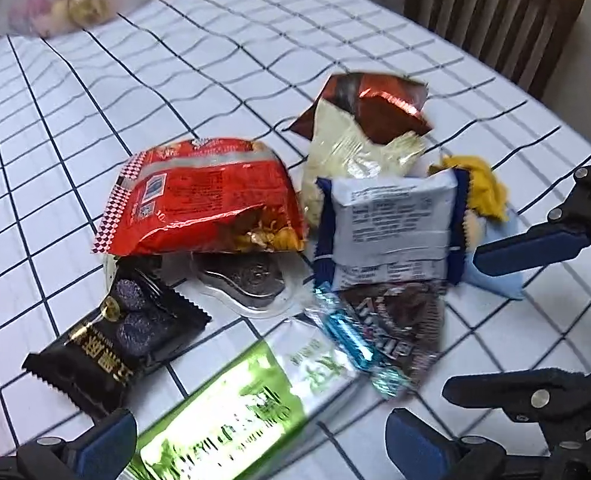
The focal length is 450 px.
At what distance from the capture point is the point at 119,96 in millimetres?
345

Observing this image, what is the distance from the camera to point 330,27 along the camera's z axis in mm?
417

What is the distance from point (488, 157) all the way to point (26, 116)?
1.270 feet

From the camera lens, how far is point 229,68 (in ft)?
1.200

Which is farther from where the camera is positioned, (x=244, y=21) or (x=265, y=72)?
(x=244, y=21)

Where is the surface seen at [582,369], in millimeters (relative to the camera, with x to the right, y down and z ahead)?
(166, 67, 209)

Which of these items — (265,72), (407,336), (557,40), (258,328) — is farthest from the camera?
(557,40)

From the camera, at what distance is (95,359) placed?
181mm

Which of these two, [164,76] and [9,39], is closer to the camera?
[164,76]

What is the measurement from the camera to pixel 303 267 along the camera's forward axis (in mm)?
246

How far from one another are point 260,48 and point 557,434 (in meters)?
0.373

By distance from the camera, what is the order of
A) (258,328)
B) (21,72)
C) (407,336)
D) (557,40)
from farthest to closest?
1. (557,40)
2. (21,72)
3. (258,328)
4. (407,336)

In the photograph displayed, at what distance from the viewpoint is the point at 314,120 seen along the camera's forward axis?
0.839 ft

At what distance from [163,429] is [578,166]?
0.350m

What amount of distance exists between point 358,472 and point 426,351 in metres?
0.064

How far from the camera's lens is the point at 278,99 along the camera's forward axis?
337 millimetres

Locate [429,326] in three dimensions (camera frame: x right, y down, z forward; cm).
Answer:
(6.1, 3.7, 19.3)

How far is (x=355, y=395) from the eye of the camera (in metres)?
0.203

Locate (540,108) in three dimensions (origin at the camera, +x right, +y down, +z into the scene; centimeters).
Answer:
(22.2, -12.7, 35.2)

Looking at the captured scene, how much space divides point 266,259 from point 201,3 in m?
0.375

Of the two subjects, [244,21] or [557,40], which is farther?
[557,40]

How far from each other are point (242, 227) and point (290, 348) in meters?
0.065

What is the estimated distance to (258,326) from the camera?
224mm
